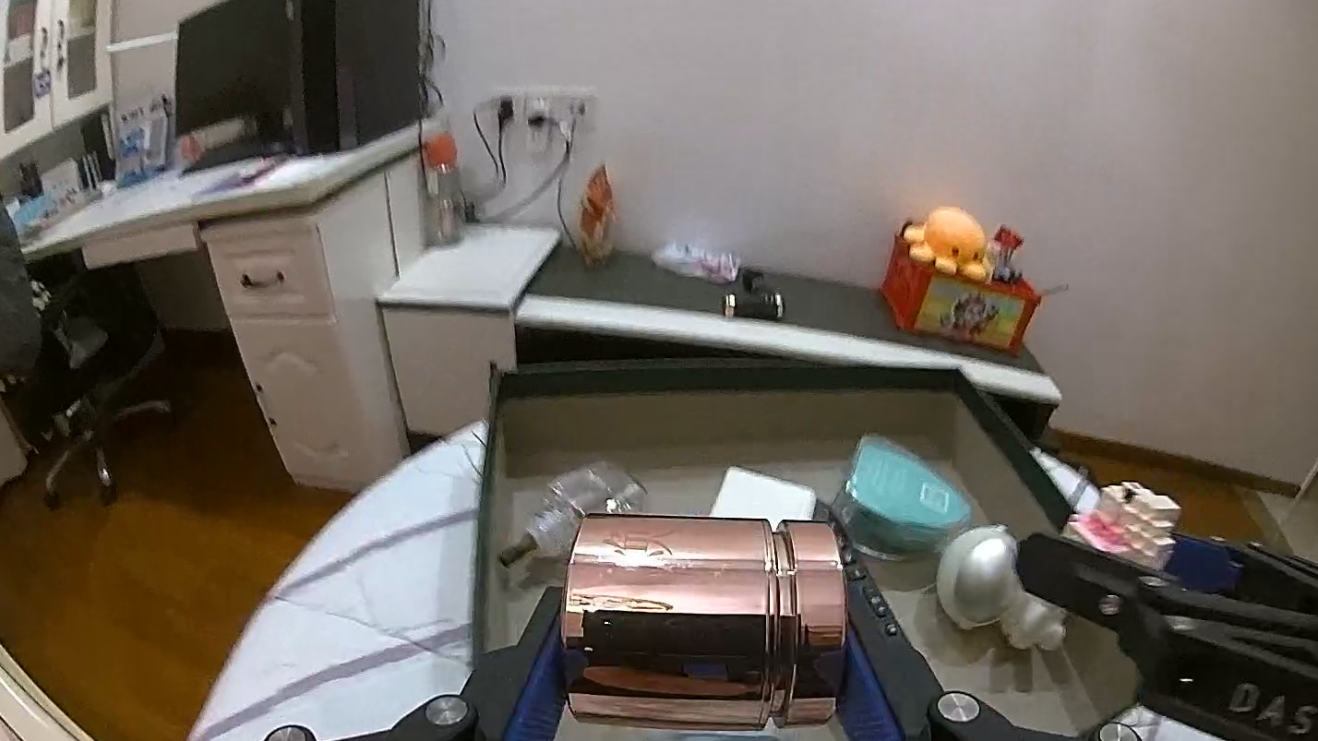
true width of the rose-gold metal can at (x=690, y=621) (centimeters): 5.0
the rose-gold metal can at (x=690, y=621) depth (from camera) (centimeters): 9.6
